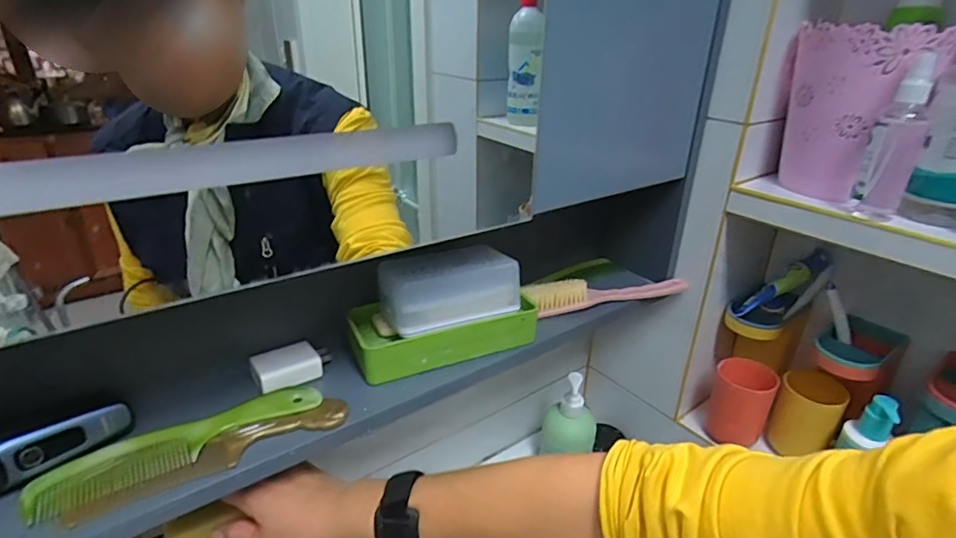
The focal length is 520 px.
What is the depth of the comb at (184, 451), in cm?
39.0
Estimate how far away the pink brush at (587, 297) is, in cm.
61.4
